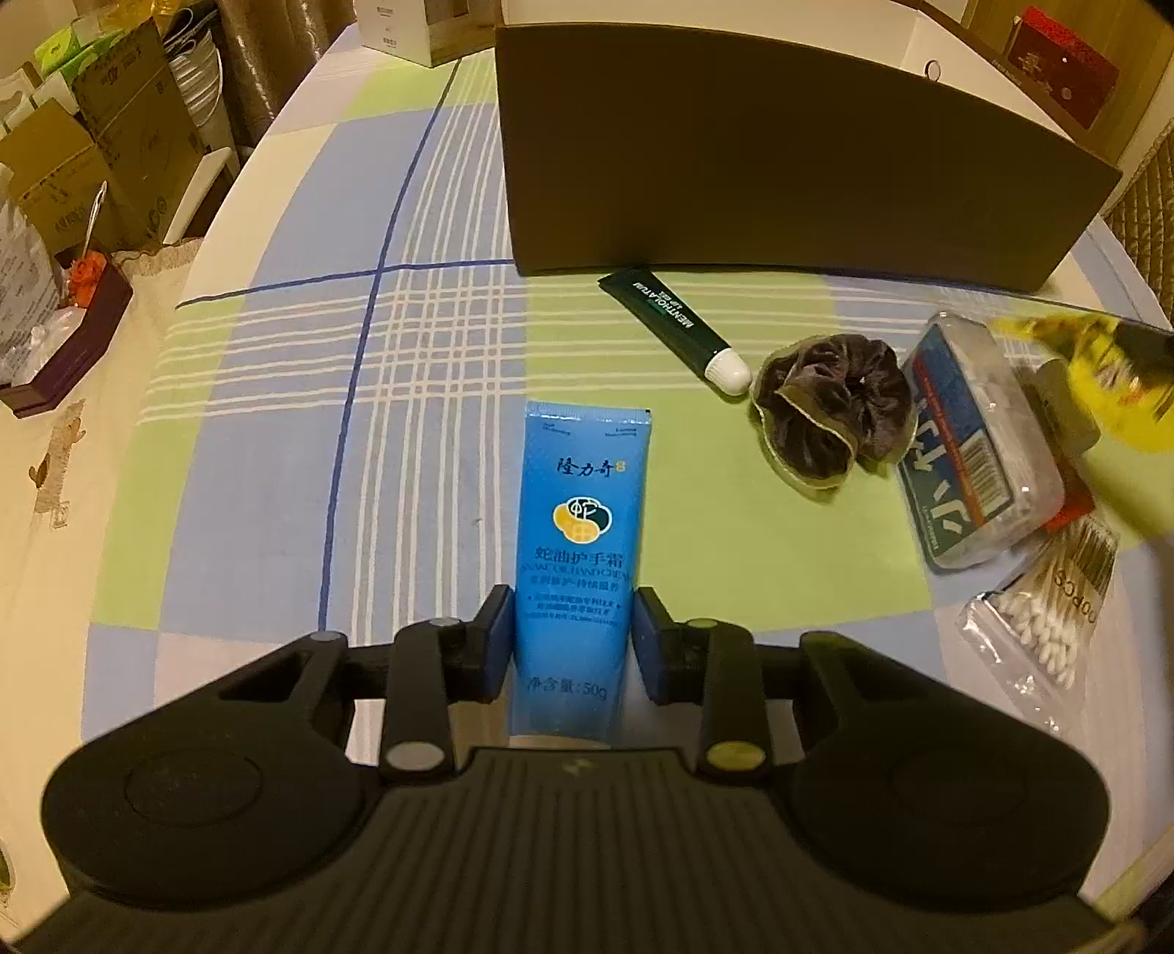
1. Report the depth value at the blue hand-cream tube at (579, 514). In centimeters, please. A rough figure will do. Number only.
13
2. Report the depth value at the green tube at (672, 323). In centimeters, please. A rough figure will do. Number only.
22
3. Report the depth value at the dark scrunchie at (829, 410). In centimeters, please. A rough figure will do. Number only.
17
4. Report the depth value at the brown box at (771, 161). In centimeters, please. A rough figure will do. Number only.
18
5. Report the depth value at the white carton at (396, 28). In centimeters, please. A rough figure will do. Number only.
33
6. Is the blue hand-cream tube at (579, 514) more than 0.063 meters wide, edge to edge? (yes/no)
no
